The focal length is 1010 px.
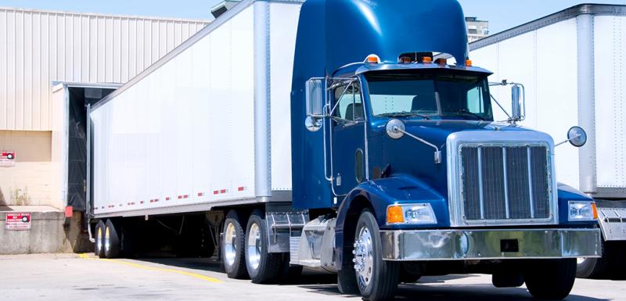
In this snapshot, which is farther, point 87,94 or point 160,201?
point 87,94

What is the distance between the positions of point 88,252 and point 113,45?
764 centimetres

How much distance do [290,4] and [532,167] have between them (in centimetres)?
564

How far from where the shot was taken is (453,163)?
10688 millimetres

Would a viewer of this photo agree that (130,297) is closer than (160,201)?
Yes

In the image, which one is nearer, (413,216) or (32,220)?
(413,216)

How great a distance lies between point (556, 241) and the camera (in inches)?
420

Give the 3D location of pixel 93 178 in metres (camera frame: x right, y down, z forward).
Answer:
(-6.35, 0.82, 29.30)

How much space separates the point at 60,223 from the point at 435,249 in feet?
74.1

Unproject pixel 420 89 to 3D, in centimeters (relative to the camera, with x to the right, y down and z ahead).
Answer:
(130, -74, 1220)

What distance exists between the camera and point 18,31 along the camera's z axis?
3353 centimetres

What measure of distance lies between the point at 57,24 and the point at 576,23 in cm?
2265

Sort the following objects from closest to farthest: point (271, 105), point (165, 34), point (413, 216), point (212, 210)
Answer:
point (413, 216)
point (271, 105)
point (212, 210)
point (165, 34)

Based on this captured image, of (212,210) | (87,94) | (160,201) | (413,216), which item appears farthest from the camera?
(87,94)

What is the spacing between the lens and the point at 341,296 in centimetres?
1241

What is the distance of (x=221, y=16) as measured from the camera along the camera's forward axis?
1677 centimetres

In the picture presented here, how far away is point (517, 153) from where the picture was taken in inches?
426

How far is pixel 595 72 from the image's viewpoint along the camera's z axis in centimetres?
1546

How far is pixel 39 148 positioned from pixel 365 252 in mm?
24386

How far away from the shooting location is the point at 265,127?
1494 centimetres

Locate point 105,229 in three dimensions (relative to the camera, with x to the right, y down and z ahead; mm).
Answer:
(-5682, 2161, 27688)

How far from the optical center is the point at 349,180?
1270 centimetres

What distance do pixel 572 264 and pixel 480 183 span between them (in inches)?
66.9
